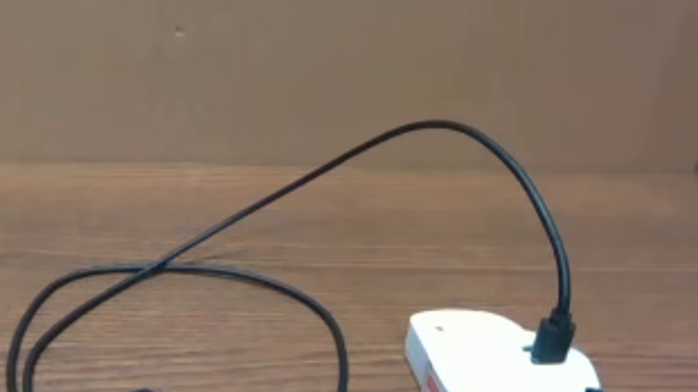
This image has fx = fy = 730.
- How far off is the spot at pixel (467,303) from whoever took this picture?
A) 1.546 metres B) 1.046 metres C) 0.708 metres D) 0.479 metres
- D
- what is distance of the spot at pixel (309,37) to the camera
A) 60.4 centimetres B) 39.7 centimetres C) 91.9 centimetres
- A
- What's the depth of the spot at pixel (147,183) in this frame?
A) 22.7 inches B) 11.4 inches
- A
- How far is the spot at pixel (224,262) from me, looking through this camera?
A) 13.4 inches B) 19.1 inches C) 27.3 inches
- B
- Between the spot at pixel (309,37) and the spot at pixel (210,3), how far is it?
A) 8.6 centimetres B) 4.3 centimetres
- A
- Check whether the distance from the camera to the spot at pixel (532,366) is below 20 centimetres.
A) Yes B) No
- B
